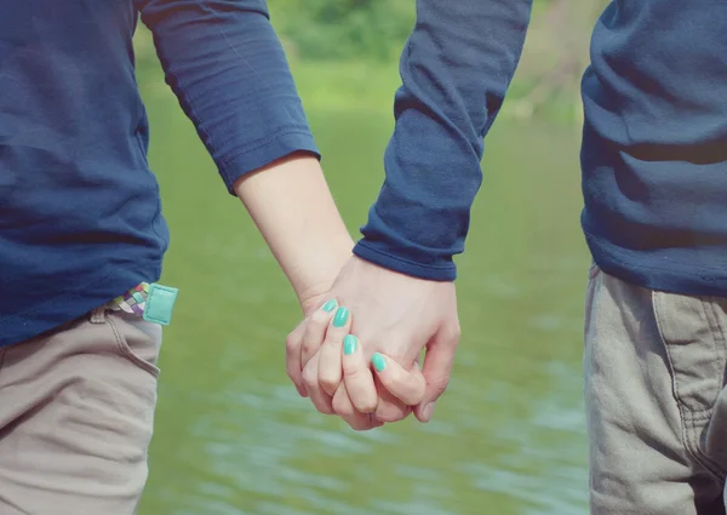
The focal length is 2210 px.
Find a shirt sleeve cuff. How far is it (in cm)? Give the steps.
Location: (265, 154)
Opposite edges: (219, 173), (312, 135)
Size in pixels = √((312 - 219)² + (173 - 135)²) = 100 px
Actual size ≈ 9.5 cm
Distance = focal length · actual size / size in pixels = 2210 · 9.5 / 100 = 209.9 cm
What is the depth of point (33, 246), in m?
1.98
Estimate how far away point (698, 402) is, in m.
1.90
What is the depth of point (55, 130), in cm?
196.8
